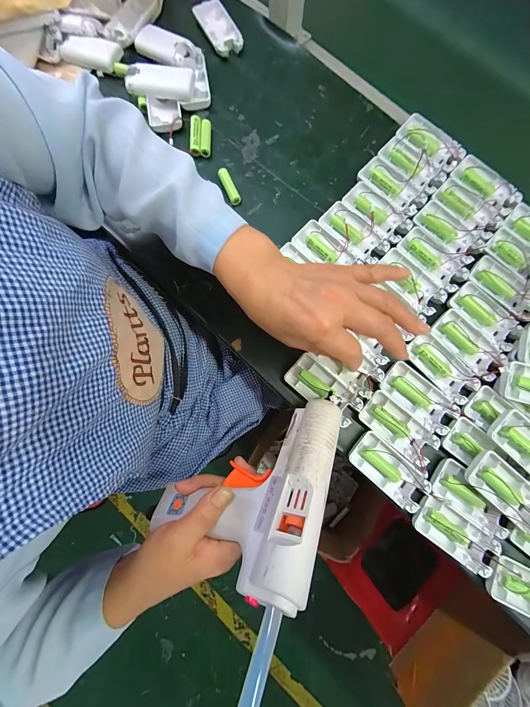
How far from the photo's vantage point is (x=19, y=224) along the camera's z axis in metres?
0.180

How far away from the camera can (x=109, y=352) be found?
0.229 metres

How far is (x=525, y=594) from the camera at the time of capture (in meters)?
0.291

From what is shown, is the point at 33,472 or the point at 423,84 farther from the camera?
the point at 423,84

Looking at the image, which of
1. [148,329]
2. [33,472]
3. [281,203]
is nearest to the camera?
[33,472]

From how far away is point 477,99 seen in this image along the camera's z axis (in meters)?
0.388

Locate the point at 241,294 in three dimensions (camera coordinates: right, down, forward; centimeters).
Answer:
(-2.1, -5.2, 23.9)

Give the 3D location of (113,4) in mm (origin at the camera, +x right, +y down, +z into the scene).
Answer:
(-226, -519, 401)

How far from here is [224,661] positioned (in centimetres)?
90.5

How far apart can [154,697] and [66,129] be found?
57.51 inches

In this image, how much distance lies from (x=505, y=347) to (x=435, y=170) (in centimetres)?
25.8

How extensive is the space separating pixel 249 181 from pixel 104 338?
29.7 cm

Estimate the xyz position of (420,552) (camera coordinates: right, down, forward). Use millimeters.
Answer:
(506, 645, 875)

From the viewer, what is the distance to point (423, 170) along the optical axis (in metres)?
0.378

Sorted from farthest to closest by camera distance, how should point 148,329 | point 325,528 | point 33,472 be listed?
point 325,528, point 148,329, point 33,472

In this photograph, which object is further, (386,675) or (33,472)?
(386,675)

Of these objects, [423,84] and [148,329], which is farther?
[423,84]

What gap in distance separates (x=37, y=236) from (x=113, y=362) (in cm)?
10.5

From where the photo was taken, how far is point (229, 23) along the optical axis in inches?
15.96

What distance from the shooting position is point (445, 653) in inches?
18.27

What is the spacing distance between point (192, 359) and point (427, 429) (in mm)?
323

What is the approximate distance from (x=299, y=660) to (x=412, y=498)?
1.068 metres

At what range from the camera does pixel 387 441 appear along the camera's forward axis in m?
0.318
